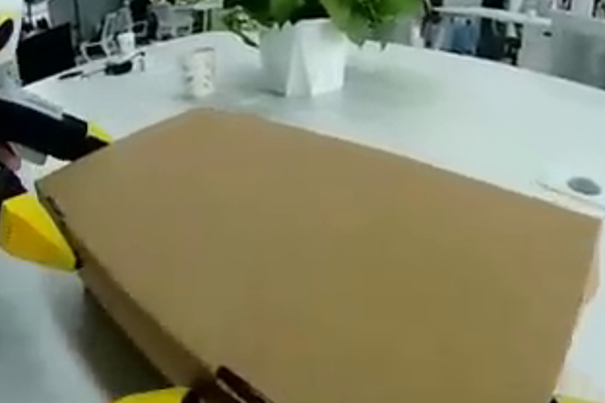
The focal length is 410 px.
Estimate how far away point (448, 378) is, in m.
0.097
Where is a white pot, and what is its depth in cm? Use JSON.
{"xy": [318, 57], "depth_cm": 61.2}
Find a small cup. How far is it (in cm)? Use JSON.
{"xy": [204, 70], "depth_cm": 64.0}
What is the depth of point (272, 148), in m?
0.219
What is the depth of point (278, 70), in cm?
63.0
